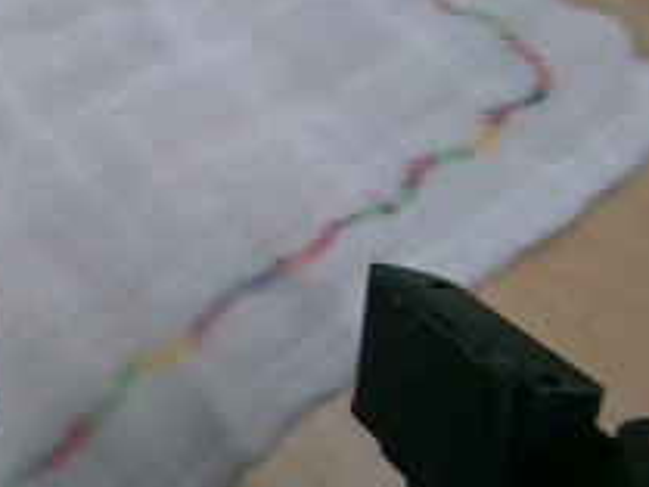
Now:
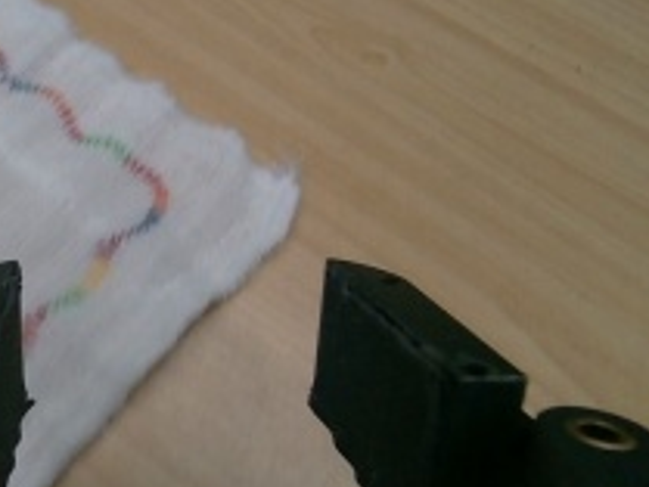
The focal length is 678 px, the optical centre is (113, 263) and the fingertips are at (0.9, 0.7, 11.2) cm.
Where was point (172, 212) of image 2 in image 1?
[559, 91]
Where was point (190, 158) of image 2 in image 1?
[572, 42]
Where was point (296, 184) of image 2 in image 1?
out of view
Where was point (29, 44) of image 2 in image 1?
out of view
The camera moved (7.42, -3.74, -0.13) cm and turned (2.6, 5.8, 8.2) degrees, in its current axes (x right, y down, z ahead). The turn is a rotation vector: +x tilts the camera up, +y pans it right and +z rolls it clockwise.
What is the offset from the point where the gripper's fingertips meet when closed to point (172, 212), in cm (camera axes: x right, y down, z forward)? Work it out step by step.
Same point in image 1: (559, 91)
Lens distortion: small
Corrected for the turn = (559, 91) rotated by (-2.6, -5.8, -8.2) degrees = (438, 79)
Parallax in x = 438 - 172 = 266 px
Pixels from centre = 438 - 113 = 325 px
Depth = (focal length * move right - pixels from centre * move ahead) / parallax = (678 * 7.42 - 325 * (-0.13)) / 266 = (5030.76 - (-42.25)) / 266 = 5073.01 / 266 = 19.1 cm
Right of the camera = (x - centre x) * depth / focal length = (172 - 113) * 19.1 / 678 = 1.7 cm
Down from the camera = (y - centre y) * depth / focal length = (212 - 263) * 19.1 / 678 = -1.4 cm
Offset = (right, down, depth) - fingertips = (1.7, -1.4, 19.1) - (0.9, 0.7, 11.2) = (0.8, -2.1, 7.9) cm
Between the fingers? no
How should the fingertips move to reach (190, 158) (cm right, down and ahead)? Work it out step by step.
Same point in image 1: (572, 42)
Lens distortion: small
Corrected for the turn = (572, 42) rotated by (-2.6, -5.8, -8.2) degrees = (442, 33)
Parallax in x = 442 - 190 = 252 px
Pixels from centre = 442 - 113 = 329 px
Depth = (focal length * move right - pixels from centre * move ahead) / parallax = (678 * 7.42 - 329 * (-0.13)) / 252 = (5030.76 - (-42.77)) / 252 = 5073.53 / 252 = 20.1 cm
Right of the camera = (x - centre x) * depth / focal length = (190 - 113) * 20.1 / 678 = 2.3 cm
Down from the camera = (y - centre y) * depth / focal length = (158 - 263) * 20.1 / 678 = -3.1 cm
Offset = (right, down, depth) - fingertips = (2.3, -3.1, 20.1) - (0.9, 0.7, 11.2) = (1.4, -3.8, 8.9) cm
Between the fingers? no
